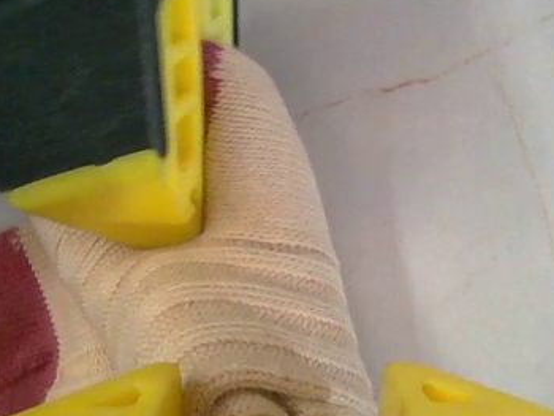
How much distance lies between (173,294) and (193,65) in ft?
0.140

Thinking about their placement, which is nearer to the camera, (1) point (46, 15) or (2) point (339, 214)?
(1) point (46, 15)

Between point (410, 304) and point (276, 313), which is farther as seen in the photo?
point (410, 304)

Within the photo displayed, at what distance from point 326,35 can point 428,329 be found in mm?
89

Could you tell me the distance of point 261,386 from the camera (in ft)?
0.345

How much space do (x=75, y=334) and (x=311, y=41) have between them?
0.103m

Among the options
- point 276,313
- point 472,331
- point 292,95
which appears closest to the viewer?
point 276,313

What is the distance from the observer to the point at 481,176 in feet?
0.508

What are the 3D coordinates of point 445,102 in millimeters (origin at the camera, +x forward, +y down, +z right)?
(164, -28, 45)

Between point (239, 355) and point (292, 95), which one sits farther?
point (292, 95)

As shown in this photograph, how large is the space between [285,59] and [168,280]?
3.44 inches

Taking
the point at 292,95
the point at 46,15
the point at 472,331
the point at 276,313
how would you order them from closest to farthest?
the point at 46,15 → the point at 276,313 → the point at 472,331 → the point at 292,95

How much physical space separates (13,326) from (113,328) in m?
0.042

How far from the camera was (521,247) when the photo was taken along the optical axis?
0.146 meters

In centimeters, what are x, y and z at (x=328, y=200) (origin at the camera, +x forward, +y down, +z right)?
(16.2, -0.2, 1.3)

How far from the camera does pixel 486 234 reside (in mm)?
149

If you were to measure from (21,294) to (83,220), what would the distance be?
0.166ft

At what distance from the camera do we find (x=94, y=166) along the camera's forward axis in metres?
0.110

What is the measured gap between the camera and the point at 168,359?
10.8 cm

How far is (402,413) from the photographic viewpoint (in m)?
0.079

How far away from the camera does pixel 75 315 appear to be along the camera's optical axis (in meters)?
0.152

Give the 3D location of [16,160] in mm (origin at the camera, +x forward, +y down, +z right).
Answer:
(111, -9, -47)

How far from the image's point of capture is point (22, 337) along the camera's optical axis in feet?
0.507
